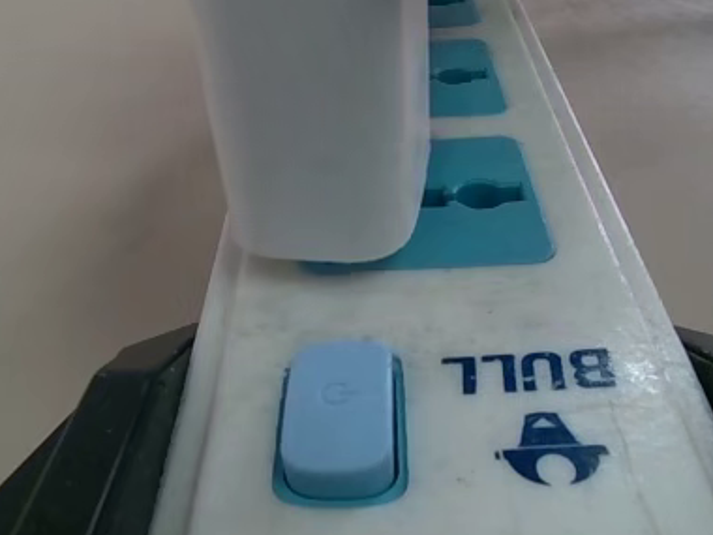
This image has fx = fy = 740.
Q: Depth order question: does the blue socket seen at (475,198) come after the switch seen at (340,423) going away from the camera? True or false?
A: True
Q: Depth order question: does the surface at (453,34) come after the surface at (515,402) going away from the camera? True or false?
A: True
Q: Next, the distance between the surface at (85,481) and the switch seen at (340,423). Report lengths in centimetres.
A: 2.4
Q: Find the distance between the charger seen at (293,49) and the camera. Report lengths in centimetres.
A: 7.3
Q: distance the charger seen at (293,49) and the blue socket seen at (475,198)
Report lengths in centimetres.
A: 4.5
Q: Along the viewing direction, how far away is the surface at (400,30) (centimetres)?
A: 7.3
